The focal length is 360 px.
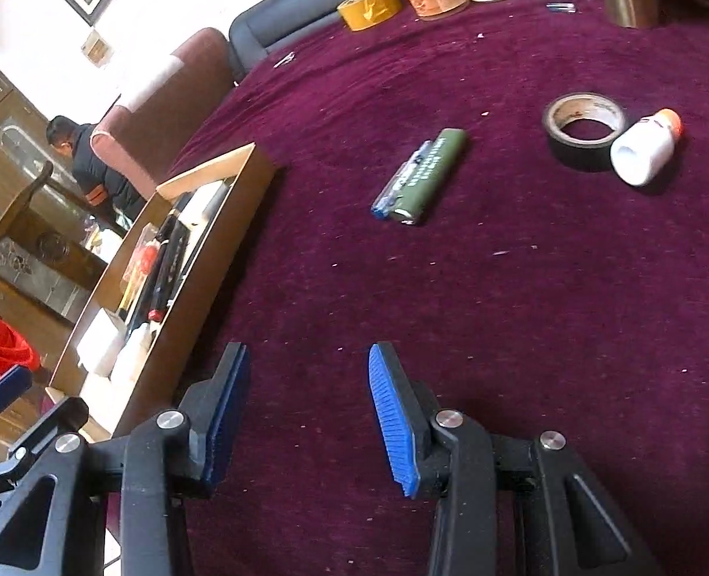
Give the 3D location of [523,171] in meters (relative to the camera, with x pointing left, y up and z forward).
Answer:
(-0.102, 0.066, 0.188)

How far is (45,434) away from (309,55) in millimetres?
636

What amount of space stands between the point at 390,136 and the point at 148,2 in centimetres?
214.6

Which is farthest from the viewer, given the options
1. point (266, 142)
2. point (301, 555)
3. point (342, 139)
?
point (266, 142)

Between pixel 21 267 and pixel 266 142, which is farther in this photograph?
pixel 21 267

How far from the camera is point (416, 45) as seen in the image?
0.35 m

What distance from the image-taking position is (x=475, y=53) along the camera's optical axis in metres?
0.28

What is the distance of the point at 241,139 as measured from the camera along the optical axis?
0.44 metres

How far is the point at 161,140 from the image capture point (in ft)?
4.12

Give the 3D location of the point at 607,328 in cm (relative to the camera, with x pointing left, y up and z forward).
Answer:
(-10.8, -1.9, 12.4)

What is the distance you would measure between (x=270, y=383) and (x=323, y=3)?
1.55 meters

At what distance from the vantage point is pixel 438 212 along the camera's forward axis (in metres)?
0.20

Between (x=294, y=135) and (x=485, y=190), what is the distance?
0.805 ft

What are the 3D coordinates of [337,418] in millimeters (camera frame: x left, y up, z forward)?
(7, -63, 165)

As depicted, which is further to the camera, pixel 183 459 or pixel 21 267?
pixel 21 267

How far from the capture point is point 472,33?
303 mm

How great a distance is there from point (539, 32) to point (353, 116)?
21.8 cm

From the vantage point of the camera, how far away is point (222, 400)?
0.09 m

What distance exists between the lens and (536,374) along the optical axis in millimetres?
132

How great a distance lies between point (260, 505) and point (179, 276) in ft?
0.67

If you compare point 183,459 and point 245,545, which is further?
point 245,545

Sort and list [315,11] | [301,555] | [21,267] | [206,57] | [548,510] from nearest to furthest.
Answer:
[548,510]
[301,555]
[315,11]
[206,57]
[21,267]

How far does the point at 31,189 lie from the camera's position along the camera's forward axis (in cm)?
67.0
